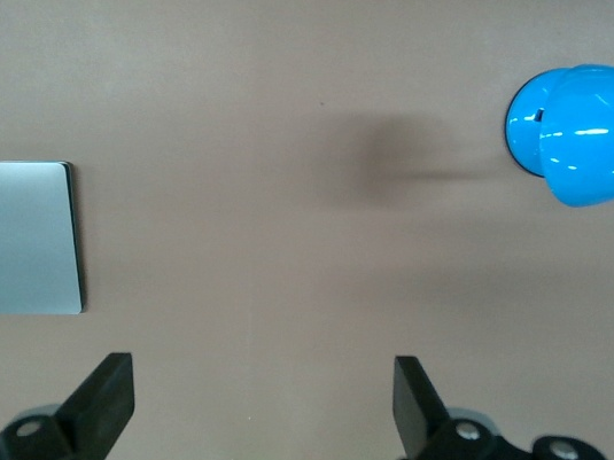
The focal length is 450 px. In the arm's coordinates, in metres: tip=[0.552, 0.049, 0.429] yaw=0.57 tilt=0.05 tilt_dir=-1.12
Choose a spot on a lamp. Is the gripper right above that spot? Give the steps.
Lamp: pixel (587, 134)
Going straight down, the gripper lands at: (287, 194)
Error right in the picture ≈ 0.237 m
Error up in the picture ≈ 0.079 m
Picture right, in the arm's axes = (cos(yaw), sin(yaw)) = (cos(0.57), sin(0.57)) = (0.842, 0.540)
Picture up, in the arm's axes = (-sin(yaw), cos(yaw)) = (-0.540, 0.842)
Move = error right * picture right + error up * picture up = 0.237 * (0.842, 0.540) + 0.079 * (-0.540, 0.842) = (0.157, 0.194) m
Goal = tip + move = (0.552, 0.049) + (0.157, 0.194) = (0.709, 0.243) m
Distance to move = sqrt(0.157^2 + 0.194^2) = 0.250 m
Lined up (within 0.02 m)? 0.250 >= 0.02, so no
